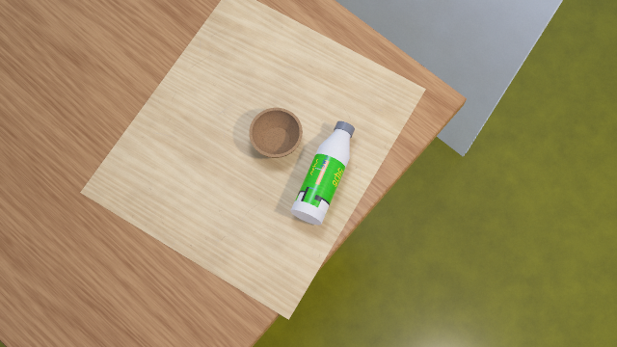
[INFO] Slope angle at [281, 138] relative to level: 0°
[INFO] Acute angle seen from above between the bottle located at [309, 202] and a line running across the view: 67°
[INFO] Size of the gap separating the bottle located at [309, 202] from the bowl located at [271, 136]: 1 inch
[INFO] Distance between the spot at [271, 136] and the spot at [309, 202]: 6 inches
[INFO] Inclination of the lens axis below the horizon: 72°
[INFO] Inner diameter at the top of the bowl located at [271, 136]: 3 inches
